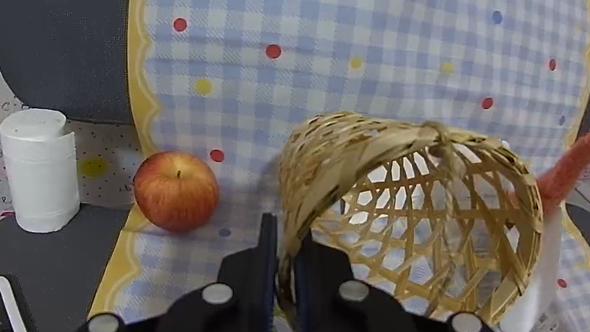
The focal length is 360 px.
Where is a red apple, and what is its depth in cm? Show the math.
Position in the image: (177, 191)
Edge pixels: (136, 171), (215, 211)
Size in the image = √((215 - 136)² + (211 - 171)²) = 89 px
Physical size ≈ 8.4 cm
Distance from the camera = focal length · physical size / size in the image = 360 · 8.4 / 89 = 34.0 cm
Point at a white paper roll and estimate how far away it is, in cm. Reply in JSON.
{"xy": [39, 177], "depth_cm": 27.3}
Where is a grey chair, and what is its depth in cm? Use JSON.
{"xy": [66, 4], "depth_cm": 27.8}
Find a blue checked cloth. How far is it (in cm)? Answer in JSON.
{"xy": [343, 4], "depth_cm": 29.1}
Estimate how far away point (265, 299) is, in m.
0.078
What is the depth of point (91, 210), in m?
0.344
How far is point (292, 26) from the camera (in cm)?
29.7
